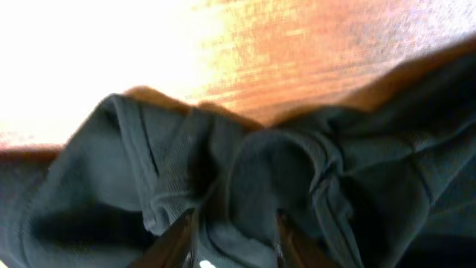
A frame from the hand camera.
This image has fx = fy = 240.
Operator: Where does the garment at column 366, row 173 sit, left or right, with respect to the gripper? Tell me briefly.
Robot: Right for the garment at column 366, row 173.
Operator: What's the distance from my viewpoint to the garment at column 366, row 173? Round it. Tell me briefly.
Robot: The depth is 5 inches.
